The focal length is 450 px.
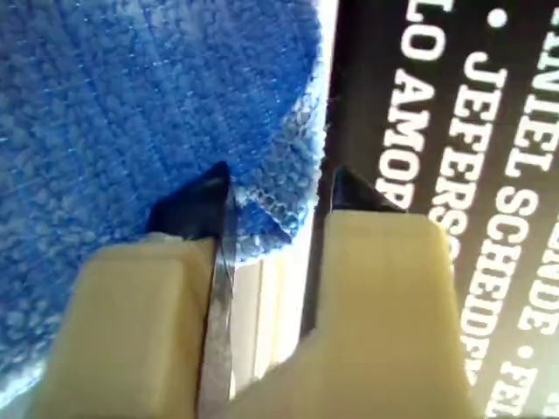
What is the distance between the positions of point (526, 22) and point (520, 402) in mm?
308

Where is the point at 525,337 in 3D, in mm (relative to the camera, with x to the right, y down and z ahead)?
(196, 90, 360)

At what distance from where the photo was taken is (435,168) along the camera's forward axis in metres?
0.33

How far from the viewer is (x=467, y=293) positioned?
1.186 feet

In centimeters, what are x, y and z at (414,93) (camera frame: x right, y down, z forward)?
(9.2, -9.4, 31.5)

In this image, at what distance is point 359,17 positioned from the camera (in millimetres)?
305

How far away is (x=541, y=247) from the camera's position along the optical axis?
329mm

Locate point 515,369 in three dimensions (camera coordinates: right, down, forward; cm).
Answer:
(19.6, 12.1, 37.4)

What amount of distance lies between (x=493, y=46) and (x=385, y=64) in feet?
0.23

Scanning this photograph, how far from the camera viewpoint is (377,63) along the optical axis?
1.029ft

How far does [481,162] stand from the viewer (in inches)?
12.57

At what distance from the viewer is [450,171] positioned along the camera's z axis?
329 millimetres

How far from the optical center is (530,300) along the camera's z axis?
0.35 meters

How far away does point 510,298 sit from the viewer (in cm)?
35.2

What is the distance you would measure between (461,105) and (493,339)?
196 mm

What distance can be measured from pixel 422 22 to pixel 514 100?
0.08 meters
